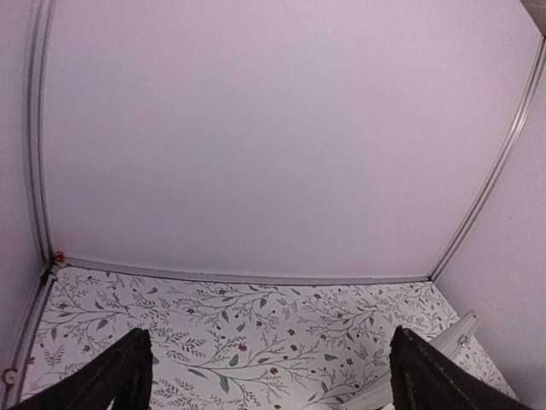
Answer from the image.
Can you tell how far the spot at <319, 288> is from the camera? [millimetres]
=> Maybe 720 millimetres.
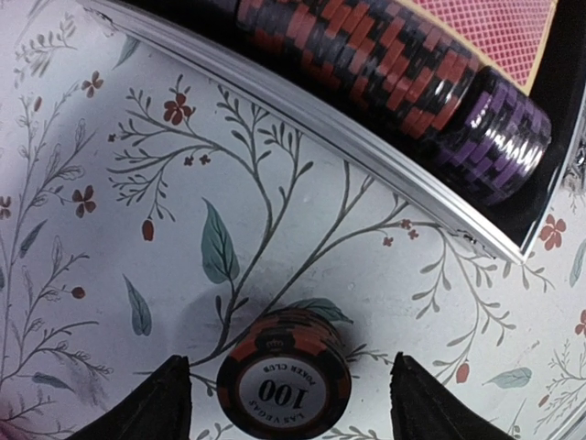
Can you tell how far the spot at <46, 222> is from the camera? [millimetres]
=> Maybe 118 millimetres.
